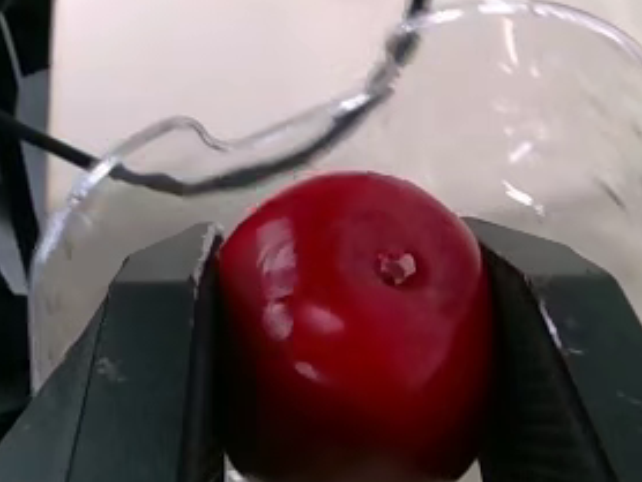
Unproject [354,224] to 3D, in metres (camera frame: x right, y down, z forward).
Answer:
(0.003, -0.002, 0.082)

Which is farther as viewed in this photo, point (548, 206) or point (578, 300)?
point (548, 206)

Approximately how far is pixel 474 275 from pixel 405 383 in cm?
1.3

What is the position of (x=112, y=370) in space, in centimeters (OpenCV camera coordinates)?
(-1.6, 1.0, 6.9)

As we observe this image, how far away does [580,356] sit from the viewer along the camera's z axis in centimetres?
7.0

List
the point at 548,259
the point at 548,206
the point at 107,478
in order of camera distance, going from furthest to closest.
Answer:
the point at 548,206
the point at 548,259
the point at 107,478

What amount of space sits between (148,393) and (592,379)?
32 mm

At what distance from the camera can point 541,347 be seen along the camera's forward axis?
74 millimetres

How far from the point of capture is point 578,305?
76mm

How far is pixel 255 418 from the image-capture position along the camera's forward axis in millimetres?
80

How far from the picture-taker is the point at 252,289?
81mm

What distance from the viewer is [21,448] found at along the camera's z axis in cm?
6.4

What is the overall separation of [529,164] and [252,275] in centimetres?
20.9

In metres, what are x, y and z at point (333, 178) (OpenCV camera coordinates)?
(0.001, -0.006, 0.087)

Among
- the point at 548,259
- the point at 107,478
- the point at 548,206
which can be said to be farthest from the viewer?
the point at 548,206

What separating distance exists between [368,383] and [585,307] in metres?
0.019

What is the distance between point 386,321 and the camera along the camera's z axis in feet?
0.254

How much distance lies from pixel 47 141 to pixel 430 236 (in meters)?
0.291

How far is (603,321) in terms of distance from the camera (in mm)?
74

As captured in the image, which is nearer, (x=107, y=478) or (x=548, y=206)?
(x=107, y=478)

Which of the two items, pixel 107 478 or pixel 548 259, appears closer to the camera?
pixel 107 478

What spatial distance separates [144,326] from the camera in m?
0.073
